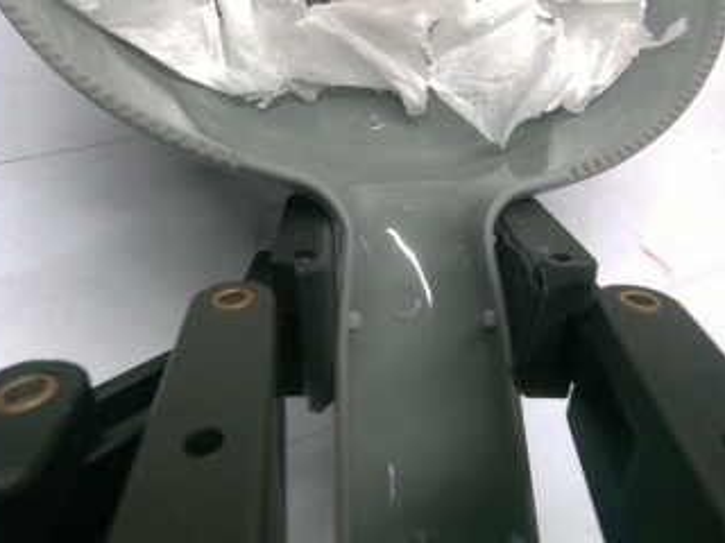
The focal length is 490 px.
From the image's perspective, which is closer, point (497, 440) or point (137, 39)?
point (497, 440)

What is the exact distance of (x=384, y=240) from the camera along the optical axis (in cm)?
9.4

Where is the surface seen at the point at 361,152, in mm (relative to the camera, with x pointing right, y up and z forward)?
(0, 27, 110)

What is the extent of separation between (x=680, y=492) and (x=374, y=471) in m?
0.04

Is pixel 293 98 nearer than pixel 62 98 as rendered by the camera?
Yes

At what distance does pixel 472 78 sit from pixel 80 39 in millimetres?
83

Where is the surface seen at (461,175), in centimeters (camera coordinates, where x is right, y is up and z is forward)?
(2.1, 2.0, 10.4)

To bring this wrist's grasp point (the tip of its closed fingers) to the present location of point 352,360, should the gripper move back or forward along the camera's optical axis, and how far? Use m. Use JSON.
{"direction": "back", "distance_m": 0.025}

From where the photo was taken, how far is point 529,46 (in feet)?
0.38

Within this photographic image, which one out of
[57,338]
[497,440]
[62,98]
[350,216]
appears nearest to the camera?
[497,440]

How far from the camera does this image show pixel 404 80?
112 millimetres

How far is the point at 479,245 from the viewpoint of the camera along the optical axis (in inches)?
3.59

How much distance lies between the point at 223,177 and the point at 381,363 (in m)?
0.08

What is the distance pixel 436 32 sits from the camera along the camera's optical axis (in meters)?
0.12

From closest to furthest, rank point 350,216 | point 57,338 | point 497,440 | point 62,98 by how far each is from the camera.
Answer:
point 497,440 → point 350,216 → point 57,338 → point 62,98

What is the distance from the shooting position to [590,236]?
6.08 inches

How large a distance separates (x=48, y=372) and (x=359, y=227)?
56 mm

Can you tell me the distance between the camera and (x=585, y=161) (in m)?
0.10

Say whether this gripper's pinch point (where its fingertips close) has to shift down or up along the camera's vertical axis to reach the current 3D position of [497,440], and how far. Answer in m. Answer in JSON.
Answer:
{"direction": "down", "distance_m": 0.030}

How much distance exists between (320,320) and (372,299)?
1.5cm

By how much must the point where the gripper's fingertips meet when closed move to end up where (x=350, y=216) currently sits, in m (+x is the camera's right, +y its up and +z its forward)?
(-0.010, 0.006, -0.011)

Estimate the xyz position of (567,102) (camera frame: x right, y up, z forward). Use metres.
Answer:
(0.048, 0.040, 0.114)

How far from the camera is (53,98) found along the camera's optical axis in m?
0.14

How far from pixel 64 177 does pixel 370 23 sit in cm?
8.9

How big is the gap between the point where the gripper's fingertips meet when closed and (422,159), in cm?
2.1

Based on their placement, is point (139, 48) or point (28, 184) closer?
point (139, 48)

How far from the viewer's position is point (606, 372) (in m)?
0.07
